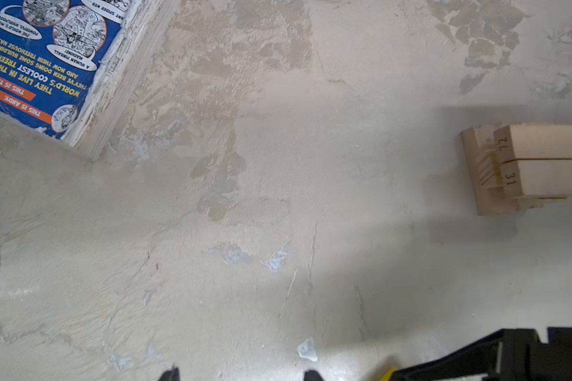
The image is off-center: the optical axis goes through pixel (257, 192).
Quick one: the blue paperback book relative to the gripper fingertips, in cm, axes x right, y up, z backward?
(-14.1, 16.6, -14.4)

